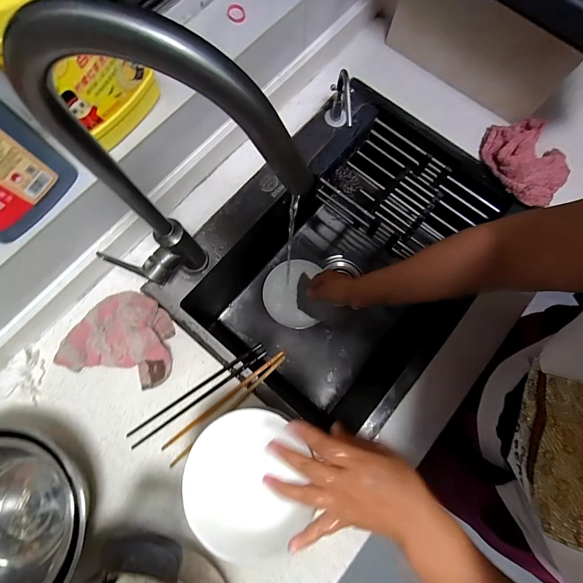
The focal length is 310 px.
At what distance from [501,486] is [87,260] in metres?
0.654

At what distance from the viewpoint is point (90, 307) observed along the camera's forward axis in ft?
1.684

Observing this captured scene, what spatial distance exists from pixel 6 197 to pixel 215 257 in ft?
0.890

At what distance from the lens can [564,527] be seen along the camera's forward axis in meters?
0.213

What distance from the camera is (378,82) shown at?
0.603m

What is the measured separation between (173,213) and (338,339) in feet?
1.394

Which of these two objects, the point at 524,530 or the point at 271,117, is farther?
the point at 524,530

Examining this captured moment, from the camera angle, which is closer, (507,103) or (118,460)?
(118,460)

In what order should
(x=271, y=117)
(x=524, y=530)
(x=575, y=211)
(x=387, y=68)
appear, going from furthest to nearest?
(x=387, y=68), (x=524, y=530), (x=575, y=211), (x=271, y=117)

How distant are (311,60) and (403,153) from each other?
9.57 inches

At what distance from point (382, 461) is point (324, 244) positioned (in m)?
0.621

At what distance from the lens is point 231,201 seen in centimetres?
56.3

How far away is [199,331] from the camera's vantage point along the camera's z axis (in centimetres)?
50.6

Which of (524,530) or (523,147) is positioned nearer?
(524,530)

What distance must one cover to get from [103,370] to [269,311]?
1.012 ft

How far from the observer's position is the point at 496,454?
1.235 feet

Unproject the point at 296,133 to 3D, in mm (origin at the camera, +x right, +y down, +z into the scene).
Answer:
(9, -294, 582)

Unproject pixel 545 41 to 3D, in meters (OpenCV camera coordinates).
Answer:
(0.355, -0.349, 0.435)

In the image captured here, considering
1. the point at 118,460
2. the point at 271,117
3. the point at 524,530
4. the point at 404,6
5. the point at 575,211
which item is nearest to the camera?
the point at 271,117

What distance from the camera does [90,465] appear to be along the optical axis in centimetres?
44.9

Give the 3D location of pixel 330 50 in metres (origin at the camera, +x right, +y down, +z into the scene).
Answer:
(0.072, -0.444, 0.573)

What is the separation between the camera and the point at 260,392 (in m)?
0.482

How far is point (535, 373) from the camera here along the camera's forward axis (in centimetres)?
27.4
